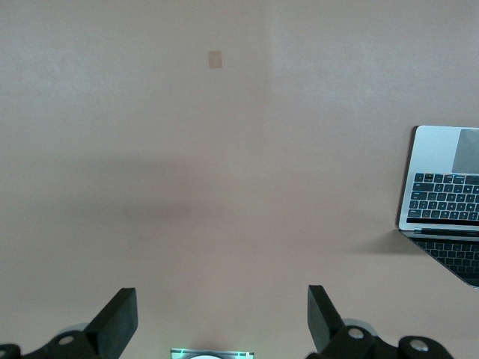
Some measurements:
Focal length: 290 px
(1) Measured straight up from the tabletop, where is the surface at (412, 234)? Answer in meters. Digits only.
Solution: 0.018
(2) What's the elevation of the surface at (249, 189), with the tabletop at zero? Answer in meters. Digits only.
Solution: 0.000
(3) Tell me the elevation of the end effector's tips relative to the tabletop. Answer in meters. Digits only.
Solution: 0.418
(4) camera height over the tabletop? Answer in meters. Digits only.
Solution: 0.563
